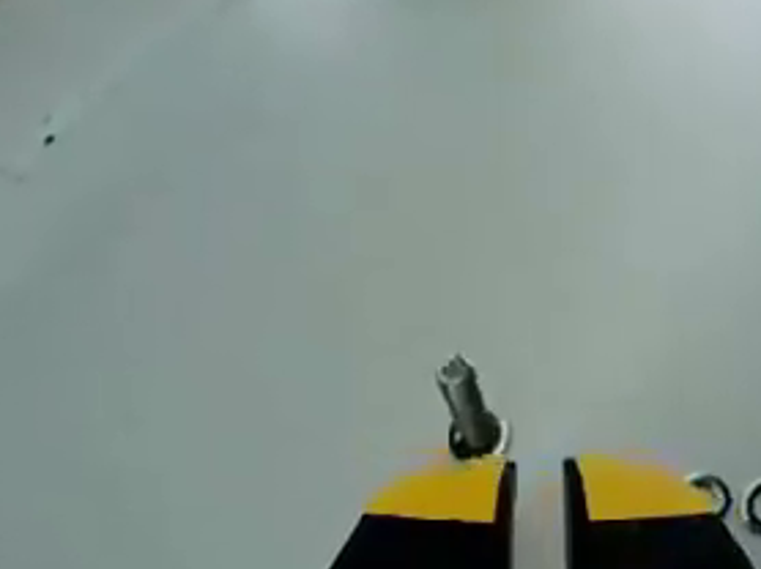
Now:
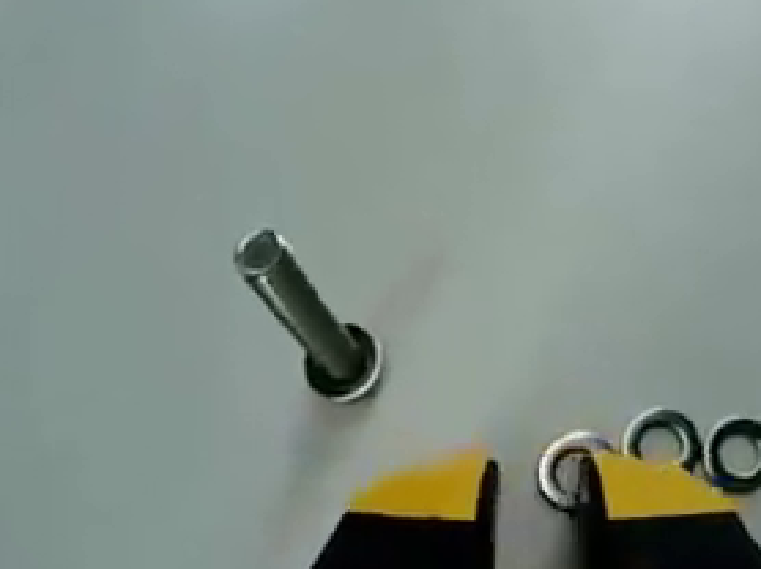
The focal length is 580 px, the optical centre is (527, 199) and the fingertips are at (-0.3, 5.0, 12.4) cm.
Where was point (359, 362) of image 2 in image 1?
[493, 437]
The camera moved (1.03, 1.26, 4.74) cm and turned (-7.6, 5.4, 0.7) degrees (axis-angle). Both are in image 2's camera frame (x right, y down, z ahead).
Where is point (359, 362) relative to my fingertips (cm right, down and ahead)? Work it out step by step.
Same point in image 1: (493, 437)
Lens distortion: too large to triangulate
Depth by eye ≈ 13.0 cm
Right of the camera ≈ -4.0 cm
Down from the camera ≈ 3.9 cm
Offset = (right, down, depth) - fingertips = (-4.0, 3.9, 13.0) - (-0.3, 5.0, 12.4) = (-3.7, -1.1, 0.6) cm
Between the fingers? maybe
